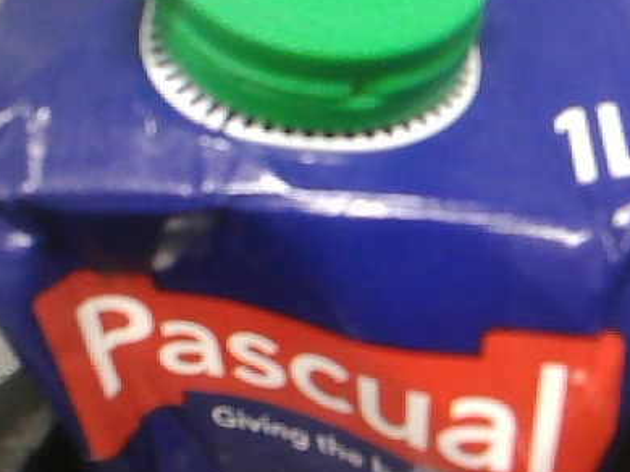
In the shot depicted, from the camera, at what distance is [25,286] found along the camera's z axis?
6.3cm

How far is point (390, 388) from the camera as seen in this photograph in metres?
0.065

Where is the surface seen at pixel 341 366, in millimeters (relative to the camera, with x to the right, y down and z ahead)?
(2, 10, 64)

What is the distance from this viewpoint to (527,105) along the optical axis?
61 mm

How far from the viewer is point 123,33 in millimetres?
66

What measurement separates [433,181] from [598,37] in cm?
2.1

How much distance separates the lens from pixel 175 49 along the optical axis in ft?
0.202

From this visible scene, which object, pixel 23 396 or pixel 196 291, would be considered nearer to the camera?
pixel 196 291

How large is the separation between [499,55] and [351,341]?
2.6 centimetres

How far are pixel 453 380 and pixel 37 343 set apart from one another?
0.034m

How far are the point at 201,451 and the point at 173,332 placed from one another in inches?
0.61

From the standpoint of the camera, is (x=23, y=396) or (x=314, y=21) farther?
(x=23, y=396)

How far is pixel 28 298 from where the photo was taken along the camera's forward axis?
2.52 inches

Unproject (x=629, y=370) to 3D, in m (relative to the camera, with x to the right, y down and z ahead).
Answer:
(0.024, 0.010, 0.062)

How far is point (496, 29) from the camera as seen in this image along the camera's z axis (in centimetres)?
6.5

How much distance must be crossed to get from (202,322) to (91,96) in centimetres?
2.0

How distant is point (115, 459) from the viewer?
0.251 feet

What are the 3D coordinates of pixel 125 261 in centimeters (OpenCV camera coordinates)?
(-1.4, 0.2, 6.1)

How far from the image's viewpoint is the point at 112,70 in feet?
0.209

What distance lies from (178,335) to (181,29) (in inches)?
0.96

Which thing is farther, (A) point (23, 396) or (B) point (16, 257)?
(A) point (23, 396)
